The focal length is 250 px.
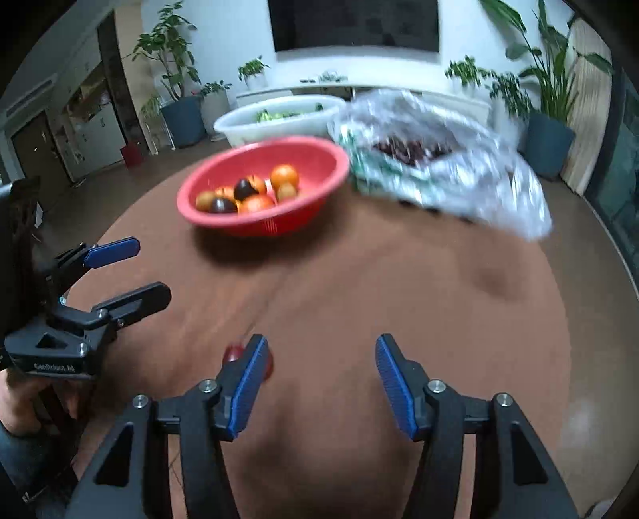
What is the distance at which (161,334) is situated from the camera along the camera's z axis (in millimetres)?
186

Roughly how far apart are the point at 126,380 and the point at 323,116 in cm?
40.0

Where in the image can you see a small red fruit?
(233, 352)

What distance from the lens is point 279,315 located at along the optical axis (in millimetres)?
193

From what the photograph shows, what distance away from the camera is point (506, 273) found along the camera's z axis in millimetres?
198

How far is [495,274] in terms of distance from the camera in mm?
199

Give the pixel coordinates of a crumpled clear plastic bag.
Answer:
[439, 176]

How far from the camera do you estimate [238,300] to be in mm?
205

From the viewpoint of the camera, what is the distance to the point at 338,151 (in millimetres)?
255

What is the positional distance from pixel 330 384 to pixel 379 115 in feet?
1.106

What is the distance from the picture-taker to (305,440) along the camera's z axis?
0.431 ft

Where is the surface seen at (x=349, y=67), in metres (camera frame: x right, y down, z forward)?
(0.238, -1.724, 1.455)

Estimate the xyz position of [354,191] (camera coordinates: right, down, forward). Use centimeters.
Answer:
(4.3, -10.8, 29.7)

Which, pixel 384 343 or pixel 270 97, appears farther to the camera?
pixel 270 97

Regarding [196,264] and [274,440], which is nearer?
[274,440]

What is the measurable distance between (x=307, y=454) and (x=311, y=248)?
0.179 metres

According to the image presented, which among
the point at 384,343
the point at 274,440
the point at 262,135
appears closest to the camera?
the point at 384,343

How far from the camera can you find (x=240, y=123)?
40.2 centimetres

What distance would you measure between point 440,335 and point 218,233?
0.252 meters
